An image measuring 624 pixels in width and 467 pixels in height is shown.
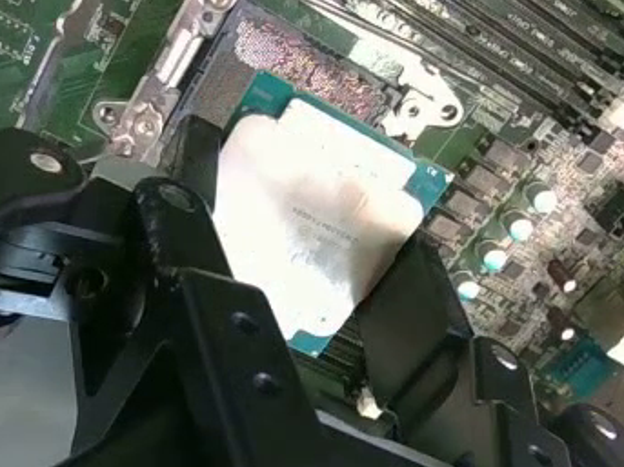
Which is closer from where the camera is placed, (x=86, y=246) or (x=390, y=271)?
(x=86, y=246)

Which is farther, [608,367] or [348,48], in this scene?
[608,367]

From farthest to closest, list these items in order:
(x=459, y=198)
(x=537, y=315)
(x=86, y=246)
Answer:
(x=537, y=315), (x=459, y=198), (x=86, y=246)

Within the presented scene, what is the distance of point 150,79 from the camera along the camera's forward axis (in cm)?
21.9

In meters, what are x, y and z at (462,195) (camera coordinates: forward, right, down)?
(0.248, 0.051, -0.013)

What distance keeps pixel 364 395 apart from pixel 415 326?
148 millimetres

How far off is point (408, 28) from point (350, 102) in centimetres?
2.8

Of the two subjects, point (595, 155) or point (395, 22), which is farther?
point (595, 155)

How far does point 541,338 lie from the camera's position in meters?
0.290

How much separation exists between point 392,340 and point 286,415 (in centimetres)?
6.8

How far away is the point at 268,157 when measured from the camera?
13.7 cm

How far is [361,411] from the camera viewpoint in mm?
277

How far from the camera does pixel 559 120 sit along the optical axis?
239 mm

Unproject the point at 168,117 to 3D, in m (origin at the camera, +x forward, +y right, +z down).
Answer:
(0.226, -0.046, -0.037)

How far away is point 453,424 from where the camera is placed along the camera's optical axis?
110mm

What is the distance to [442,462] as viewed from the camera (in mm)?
96

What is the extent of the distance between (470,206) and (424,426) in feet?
0.471

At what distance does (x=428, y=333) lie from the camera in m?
0.131

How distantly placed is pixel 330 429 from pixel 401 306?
0.057 metres

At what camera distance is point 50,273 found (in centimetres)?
10.2

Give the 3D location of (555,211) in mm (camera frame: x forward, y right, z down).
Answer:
(263, 86, -8)

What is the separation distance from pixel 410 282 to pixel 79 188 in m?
0.068

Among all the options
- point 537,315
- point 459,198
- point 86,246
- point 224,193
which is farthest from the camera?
point 537,315
